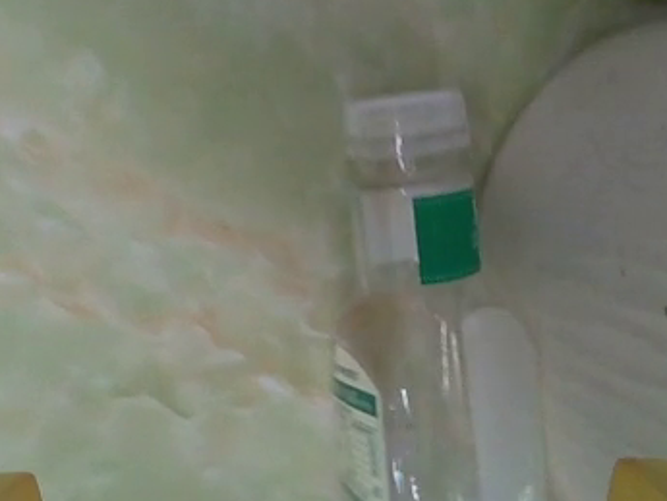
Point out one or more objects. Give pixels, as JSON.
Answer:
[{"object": "bottle", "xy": [406, 403]}]

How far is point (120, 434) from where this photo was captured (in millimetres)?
250

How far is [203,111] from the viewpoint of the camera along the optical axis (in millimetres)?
242

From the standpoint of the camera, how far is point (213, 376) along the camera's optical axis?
0.26 metres

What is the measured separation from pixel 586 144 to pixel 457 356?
8.2 centimetres

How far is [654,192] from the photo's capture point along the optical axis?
0.21 meters

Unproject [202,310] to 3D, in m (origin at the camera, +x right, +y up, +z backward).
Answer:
(-0.044, -0.020, -0.254)

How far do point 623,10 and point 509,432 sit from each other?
0.18 m

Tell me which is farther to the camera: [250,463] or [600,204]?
[250,463]

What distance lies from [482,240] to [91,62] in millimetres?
153

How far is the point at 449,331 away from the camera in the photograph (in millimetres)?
248

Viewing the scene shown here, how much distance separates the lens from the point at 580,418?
0.799 feet

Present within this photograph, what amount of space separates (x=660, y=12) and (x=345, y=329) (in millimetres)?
183

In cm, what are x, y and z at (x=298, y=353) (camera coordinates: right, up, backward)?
(-1.3, -3.7, -27.3)

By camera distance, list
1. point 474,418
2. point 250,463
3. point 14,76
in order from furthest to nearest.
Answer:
point 250,463 → point 474,418 → point 14,76

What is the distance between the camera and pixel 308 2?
0.25m

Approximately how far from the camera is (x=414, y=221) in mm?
229
